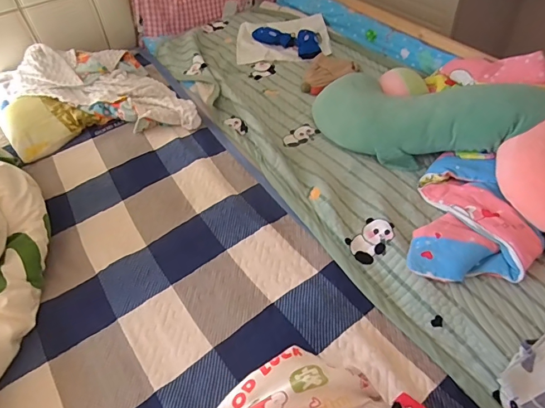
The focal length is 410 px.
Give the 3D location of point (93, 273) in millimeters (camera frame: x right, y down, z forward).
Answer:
(-432, 168, 984)

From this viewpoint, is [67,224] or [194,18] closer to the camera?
[67,224]

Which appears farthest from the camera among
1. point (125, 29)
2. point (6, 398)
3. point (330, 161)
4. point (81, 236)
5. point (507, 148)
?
point (125, 29)

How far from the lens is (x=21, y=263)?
3.021 feet

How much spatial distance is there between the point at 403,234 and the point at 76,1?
1.472 meters

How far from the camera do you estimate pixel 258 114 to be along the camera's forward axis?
1359 mm

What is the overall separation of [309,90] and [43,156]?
914mm

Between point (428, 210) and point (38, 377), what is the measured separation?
94.6cm

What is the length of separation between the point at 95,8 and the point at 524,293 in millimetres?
1713

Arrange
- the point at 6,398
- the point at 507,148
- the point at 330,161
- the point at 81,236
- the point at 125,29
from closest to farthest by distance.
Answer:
1. the point at 6,398
2. the point at 507,148
3. the point at 81,236
4. the point at 330,161
5. the point at 125,29

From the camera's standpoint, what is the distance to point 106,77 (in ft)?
4.766

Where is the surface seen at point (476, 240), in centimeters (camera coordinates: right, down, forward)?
(45.0, 8.0, 90.0)

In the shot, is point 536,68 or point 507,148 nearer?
point 507,148

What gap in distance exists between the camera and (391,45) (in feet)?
4.904

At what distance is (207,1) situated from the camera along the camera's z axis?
5.925 feet

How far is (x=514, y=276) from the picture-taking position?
85.5 cm

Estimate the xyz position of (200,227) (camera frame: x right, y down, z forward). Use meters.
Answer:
(-0.185, 0.059, 1.043)

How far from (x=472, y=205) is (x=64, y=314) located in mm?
966

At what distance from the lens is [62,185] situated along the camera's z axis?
3.961 feet

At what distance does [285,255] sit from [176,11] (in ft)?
4.277

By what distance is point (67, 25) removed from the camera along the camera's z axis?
157.6 cm

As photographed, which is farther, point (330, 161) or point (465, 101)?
point (330, 161)

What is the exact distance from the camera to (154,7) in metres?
1.697
